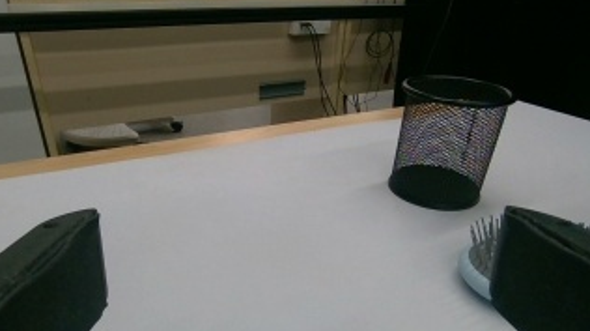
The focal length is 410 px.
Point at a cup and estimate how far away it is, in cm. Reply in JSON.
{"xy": [456, 105], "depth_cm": 31.0}
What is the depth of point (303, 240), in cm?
31.4
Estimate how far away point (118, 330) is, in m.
0.232
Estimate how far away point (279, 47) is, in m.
1.569
